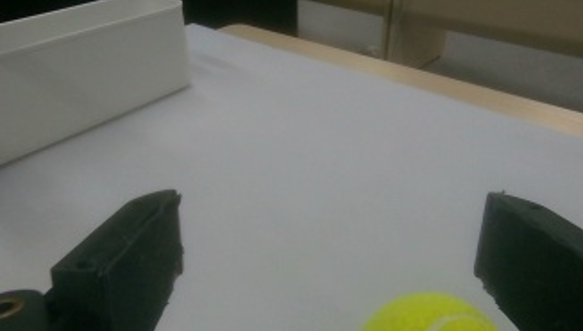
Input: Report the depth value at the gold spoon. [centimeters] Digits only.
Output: no gold spoon in this image
Input: How far is the long white bin from where the picture was taken, in centimeters? Digits only.
Output: 35.5
